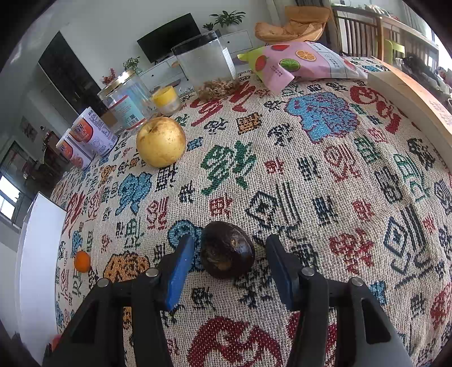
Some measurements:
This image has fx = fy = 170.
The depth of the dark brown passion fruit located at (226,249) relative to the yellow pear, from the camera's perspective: closer.
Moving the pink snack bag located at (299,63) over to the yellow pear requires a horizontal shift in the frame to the left.
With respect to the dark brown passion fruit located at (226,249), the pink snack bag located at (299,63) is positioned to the right in the frame.
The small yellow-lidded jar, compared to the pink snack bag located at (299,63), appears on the left side in the image.
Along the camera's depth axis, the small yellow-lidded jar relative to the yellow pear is farther.
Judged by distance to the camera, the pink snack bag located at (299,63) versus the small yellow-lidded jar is closer.
